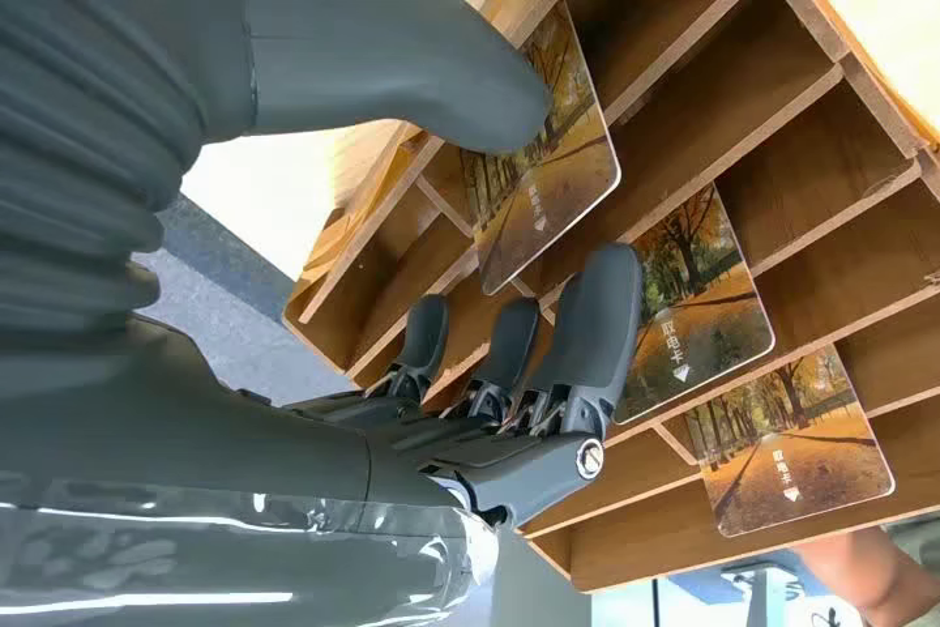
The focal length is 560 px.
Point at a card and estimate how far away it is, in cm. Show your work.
Position in the image: (794, 464)
Edge pixels: (706, 485), (864, 417)
Apparent span = sqrt((864 - 706)**2 + (485 - 417)**2) = 172 px
True span ~ 5.2 cm
Distance = focal length * true span / apparent span = 560 * 5.2 / 172 = 16.9 cm
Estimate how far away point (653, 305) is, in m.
0.157
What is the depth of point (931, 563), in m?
0.696
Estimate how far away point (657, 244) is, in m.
0.161
